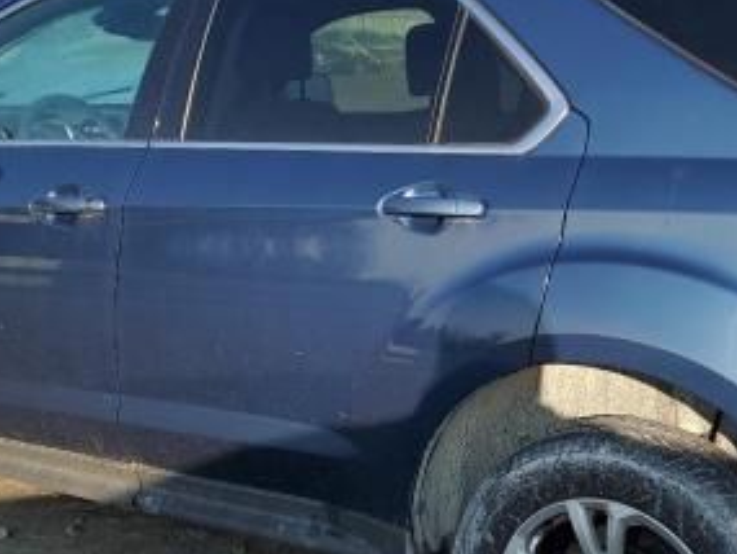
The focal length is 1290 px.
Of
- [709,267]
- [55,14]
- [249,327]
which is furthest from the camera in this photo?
[55,14]

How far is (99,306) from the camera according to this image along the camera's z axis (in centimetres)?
337

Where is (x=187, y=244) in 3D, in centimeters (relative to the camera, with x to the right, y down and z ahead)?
(-45, -8, 321)

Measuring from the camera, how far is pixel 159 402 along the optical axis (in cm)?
334

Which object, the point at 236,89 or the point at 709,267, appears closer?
the point at 709,267

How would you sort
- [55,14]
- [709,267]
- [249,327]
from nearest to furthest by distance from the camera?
[709,267] < [249,327] < [55,14]

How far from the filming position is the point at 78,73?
3.75 metres

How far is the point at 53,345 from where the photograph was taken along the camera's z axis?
137 inches

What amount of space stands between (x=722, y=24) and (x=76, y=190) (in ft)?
5.59

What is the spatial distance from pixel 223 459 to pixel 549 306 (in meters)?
1.04

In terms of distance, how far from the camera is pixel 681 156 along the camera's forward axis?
2.65 m

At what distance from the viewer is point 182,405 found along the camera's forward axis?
330 cm

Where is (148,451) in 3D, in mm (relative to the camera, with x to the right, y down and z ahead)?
(-581, 463, 3419)

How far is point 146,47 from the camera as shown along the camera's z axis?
3524 mm

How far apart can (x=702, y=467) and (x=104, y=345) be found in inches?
62.7

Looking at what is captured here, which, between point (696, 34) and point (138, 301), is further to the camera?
point (138, 301)

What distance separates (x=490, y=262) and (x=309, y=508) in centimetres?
84

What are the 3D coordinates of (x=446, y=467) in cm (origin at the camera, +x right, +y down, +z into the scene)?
(19, 46, 311)

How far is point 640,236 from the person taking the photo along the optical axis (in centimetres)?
263

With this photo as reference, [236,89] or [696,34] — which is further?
[236,89]

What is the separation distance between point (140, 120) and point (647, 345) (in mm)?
1541

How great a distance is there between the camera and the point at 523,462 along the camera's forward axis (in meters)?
2.83

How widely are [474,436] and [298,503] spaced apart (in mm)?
474
